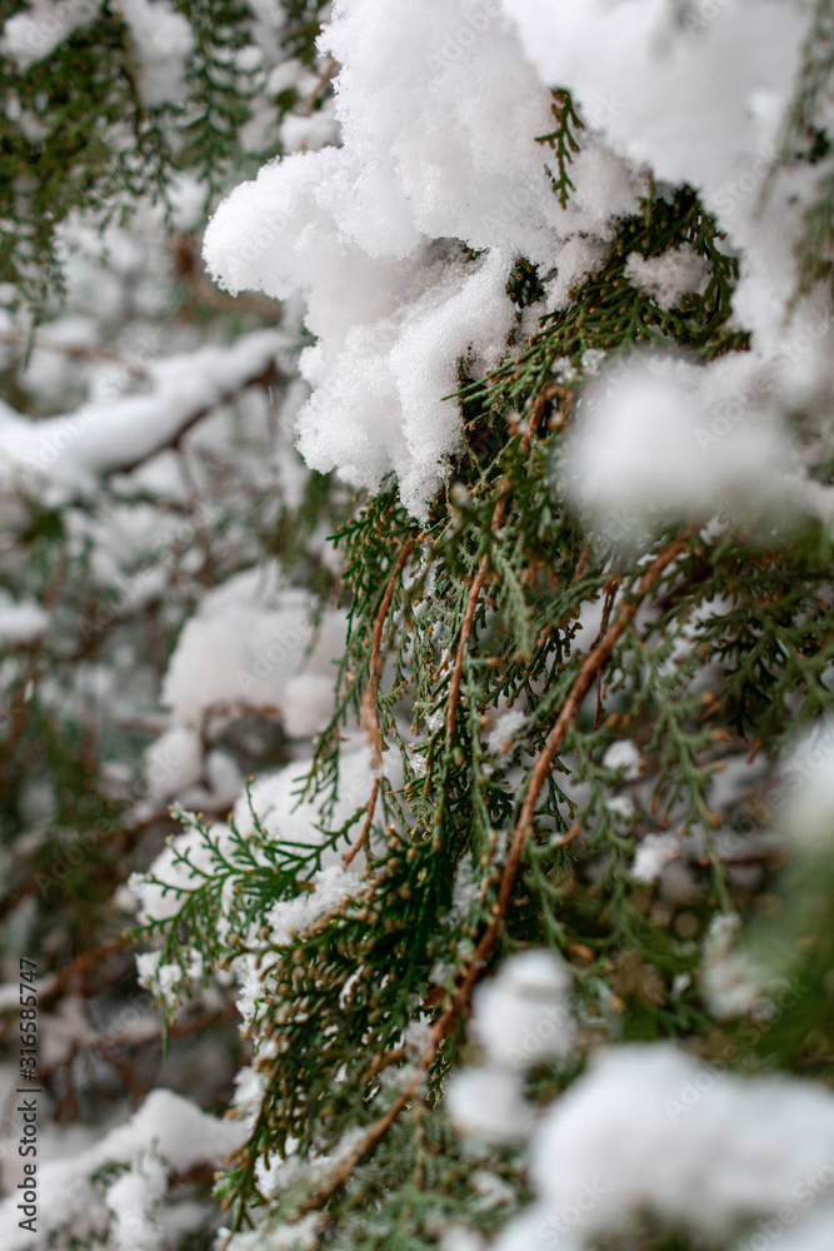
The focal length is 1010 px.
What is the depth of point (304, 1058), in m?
0.273
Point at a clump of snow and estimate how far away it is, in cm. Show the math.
Position in the image: (678, 452)
Edge pixels: (575, 432), (830, 502)
Size in the image = √((830 − 575)² + (502 − 432)²) = 264 px
Physical size ≈ 6.3 cm
Distance = focal length × physical size ÷ size in the image = 1010 × 6.3 ÷ 264 = 24.1 cm
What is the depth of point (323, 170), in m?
0.310
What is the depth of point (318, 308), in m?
0.322
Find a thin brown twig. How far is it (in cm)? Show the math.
Position in the image: (509, 872)
Edge pixels: (299, 1217), (684, 537)
Size in the image = √((684 − 299)² + (1217 − 537)²) = 781 px
Physical size ≈ 20.0 cm
Distance = focal length × physical size ÷ size in the image = 1010 × 20.0 ÷ 781 = 25.9 cm
